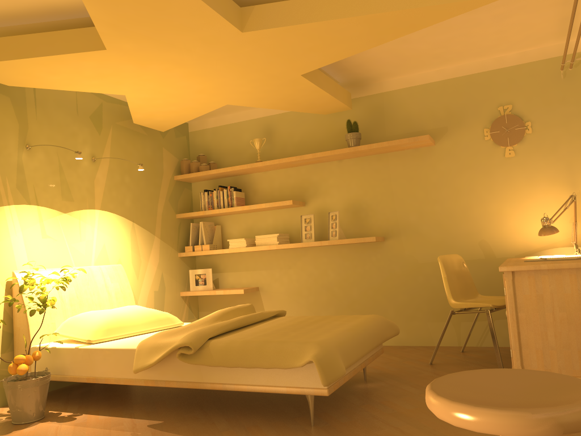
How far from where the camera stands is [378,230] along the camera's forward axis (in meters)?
4.60

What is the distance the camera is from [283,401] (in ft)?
9.86

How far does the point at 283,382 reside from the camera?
2539 millimetres

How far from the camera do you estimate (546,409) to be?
2.95 ft

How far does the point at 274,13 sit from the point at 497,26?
5.81ft

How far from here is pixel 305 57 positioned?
331 centimetres

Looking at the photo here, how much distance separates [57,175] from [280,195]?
6.73 ft

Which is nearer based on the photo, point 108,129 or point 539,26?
point 539,26

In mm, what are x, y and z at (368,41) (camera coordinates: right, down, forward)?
(486, -1098, 3135)

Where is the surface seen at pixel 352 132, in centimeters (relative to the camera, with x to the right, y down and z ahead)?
(55, -76, 448)

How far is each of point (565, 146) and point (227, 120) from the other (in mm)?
3188

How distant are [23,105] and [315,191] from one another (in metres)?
2.56

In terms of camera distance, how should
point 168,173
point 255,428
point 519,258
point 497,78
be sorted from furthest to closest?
point 168,173 > point 497,78 > point 519,258 > point 255,428

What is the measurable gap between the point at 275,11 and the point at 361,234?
92.6 inches

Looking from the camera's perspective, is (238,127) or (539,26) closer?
(539,26)

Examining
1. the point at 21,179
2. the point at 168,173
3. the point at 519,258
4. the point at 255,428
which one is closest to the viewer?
the point at 255,428

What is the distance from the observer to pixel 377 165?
15.2 feet

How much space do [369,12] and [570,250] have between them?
2524 millimetres

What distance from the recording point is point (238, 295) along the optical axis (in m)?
5.20

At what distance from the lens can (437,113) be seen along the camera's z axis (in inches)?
174

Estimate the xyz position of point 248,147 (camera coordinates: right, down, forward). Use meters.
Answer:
(-0.44, -0.73, 5.22)

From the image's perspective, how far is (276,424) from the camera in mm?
2586

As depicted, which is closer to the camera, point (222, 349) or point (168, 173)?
point (222, 349)
